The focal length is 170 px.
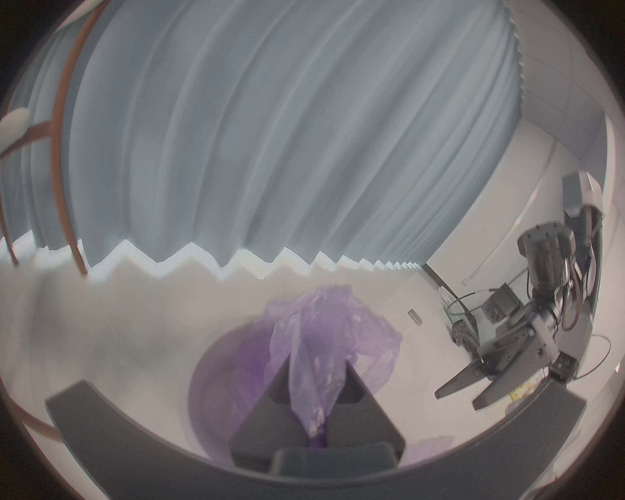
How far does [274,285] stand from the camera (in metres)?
0.606

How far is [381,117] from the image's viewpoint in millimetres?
442

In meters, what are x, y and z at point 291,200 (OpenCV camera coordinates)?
(-0.063, -0.150, 0.487)

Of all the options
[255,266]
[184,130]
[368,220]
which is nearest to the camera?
[184,130]

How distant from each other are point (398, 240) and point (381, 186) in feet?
1.781

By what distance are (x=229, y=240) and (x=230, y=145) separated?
0.837ft

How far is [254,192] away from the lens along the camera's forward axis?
41.7 centimetres

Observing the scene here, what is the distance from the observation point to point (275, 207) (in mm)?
502

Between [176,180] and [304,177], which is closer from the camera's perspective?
[176,180]

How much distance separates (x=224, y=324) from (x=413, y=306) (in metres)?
1.159

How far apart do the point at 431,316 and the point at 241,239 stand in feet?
4.528

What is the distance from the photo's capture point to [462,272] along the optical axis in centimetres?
158.0

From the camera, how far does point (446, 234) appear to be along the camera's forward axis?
1.606m

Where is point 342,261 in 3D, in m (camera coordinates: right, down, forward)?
(0.184, 0.069, 1.012)

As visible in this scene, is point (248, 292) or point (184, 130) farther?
point (248, 292)

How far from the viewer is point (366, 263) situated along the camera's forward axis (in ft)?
3.821

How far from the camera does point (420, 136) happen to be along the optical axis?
0.524 metres

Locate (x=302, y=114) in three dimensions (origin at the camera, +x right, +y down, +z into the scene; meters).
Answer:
(-0.027, -0.355, 0.365)

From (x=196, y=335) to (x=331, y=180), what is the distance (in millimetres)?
624

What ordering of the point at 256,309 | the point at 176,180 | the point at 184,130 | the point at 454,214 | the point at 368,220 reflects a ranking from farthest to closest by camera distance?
the point at 454,214 > the point at 368,220 > the point at 256,309 > the point at 176,180 > the point at 184,130

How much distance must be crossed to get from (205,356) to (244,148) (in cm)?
48.5

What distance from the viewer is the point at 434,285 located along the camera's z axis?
169.1 centimetres
